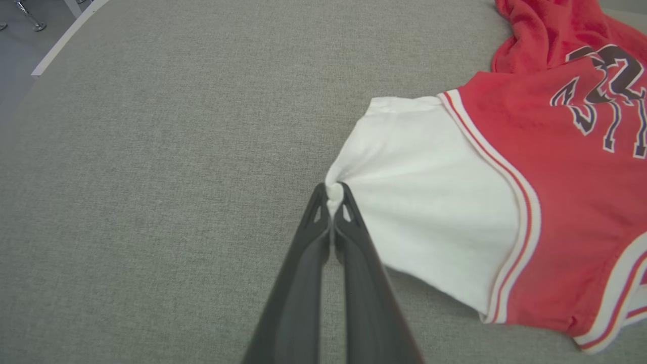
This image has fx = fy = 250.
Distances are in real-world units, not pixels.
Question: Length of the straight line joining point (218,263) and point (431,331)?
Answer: about 0.143m

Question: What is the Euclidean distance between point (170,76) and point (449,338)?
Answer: about 0.307m

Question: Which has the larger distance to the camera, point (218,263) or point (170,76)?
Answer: point (170,76)

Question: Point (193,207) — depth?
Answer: about 0.177m

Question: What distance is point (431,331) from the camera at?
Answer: about 0.150m

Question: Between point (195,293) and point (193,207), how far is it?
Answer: about 0.058m

